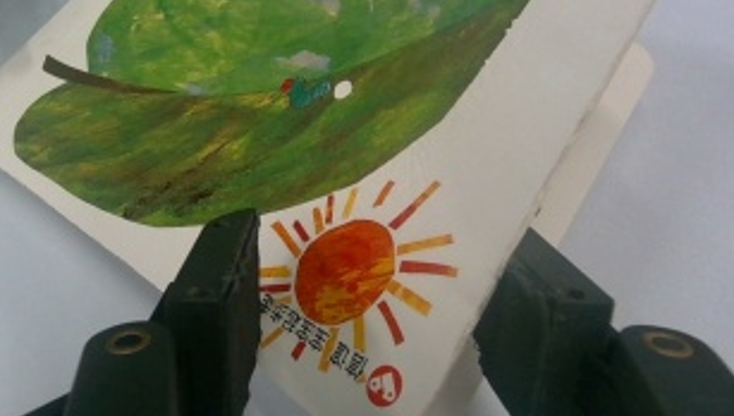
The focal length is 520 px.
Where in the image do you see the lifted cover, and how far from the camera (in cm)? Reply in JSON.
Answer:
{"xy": [290, 161], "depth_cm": 12.0}

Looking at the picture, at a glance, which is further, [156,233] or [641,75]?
[641,75]

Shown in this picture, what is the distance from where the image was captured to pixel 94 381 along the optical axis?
2.33 inches

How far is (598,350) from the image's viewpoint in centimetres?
7.4

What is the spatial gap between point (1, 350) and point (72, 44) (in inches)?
4.16

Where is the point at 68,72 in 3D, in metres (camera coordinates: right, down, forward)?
(-0.102, -0.046, 0.170)

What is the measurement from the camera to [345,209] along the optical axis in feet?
0.337

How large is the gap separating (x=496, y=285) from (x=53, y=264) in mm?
129

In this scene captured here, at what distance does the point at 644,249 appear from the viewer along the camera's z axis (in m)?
0.137

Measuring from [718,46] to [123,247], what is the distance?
180 mm

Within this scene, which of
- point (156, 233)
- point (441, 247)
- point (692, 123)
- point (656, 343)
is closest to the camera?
point (656, 343)

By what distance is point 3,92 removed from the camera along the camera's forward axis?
0.570ft

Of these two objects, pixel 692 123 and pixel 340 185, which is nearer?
pixel 340 185

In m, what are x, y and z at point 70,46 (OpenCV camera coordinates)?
(-0.104, -0.057, 0.175)

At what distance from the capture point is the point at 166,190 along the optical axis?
13.3 centimetres

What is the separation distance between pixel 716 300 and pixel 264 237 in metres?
0.108

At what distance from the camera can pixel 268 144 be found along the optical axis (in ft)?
0.416

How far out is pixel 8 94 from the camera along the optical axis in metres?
0.173
